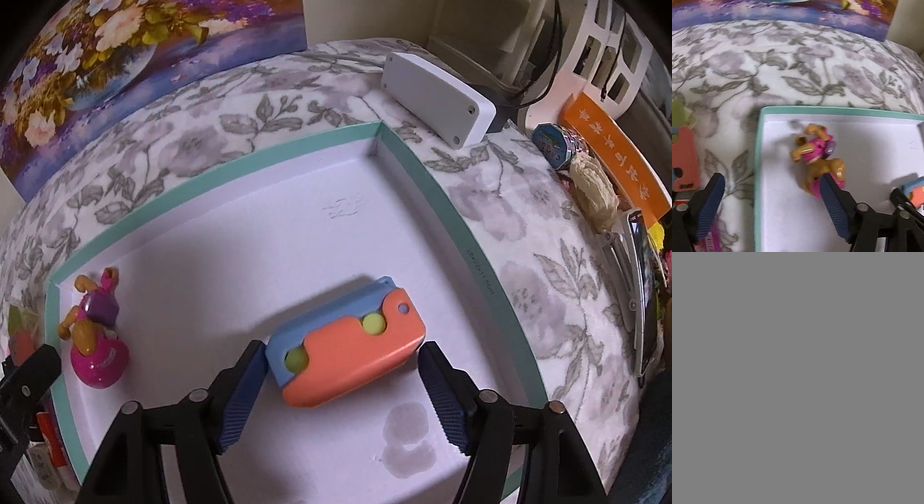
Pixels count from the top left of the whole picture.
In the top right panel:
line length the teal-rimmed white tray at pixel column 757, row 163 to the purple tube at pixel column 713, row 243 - 10.2 cm
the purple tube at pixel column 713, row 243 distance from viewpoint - 11.3 cm
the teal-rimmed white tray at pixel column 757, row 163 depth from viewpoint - 14.3 cm
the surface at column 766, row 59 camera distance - 23.3 cm
